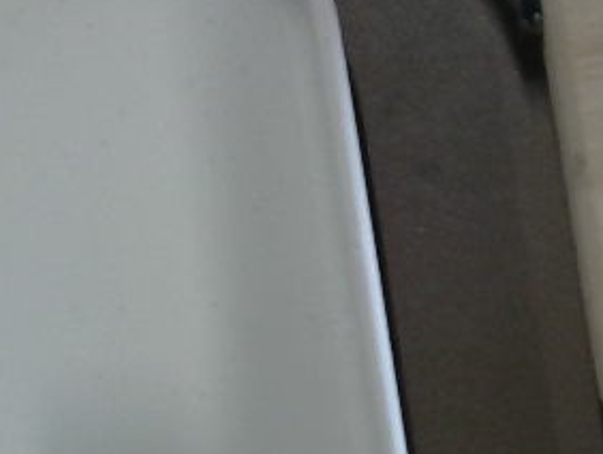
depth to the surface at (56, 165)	16.5 cm
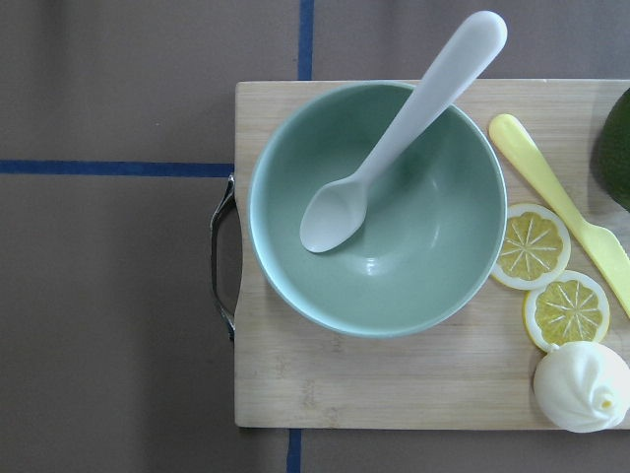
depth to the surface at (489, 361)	31.2 cm
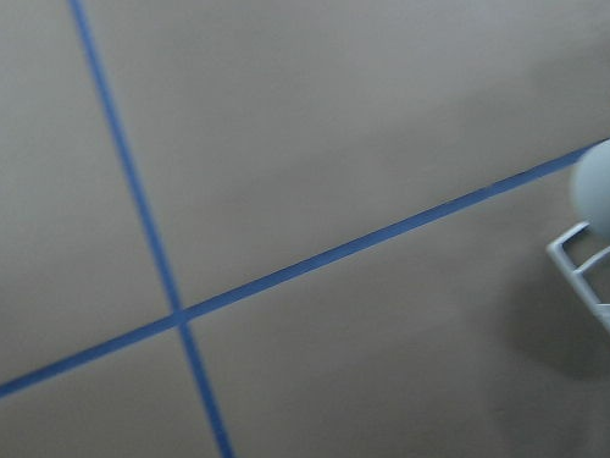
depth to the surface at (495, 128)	46.9 cm
